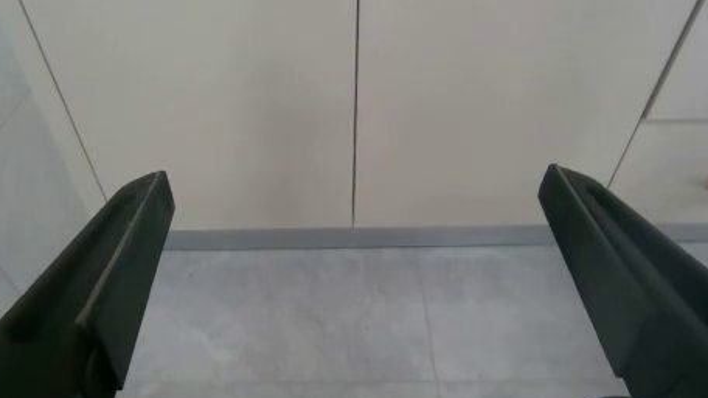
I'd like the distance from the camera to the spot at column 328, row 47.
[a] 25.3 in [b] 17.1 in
a
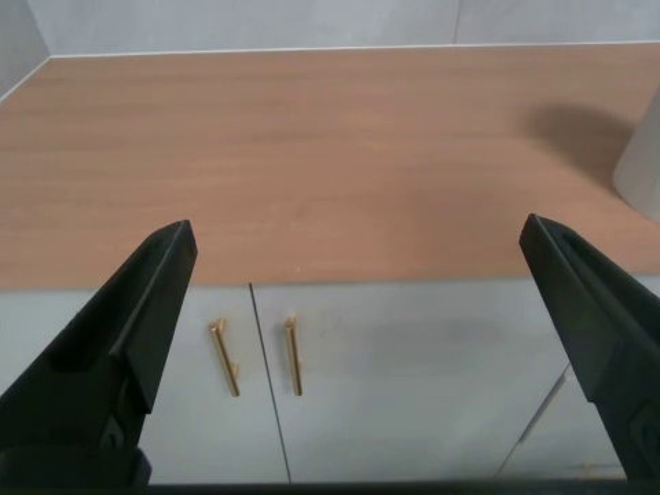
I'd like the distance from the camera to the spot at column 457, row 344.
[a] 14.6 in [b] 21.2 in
b
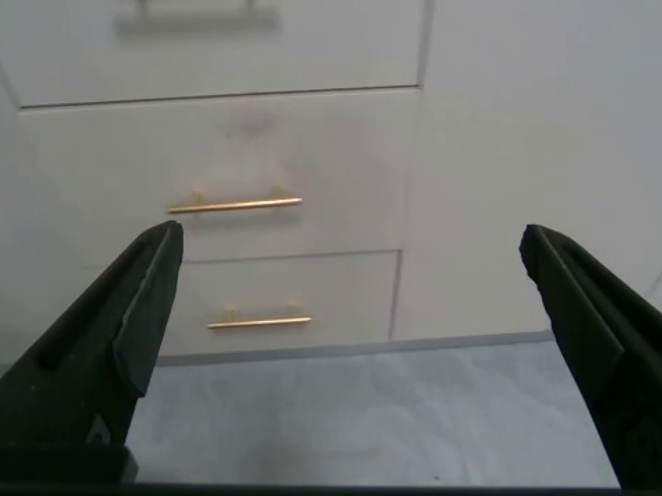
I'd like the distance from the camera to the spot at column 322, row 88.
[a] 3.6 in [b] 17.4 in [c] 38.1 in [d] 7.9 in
b
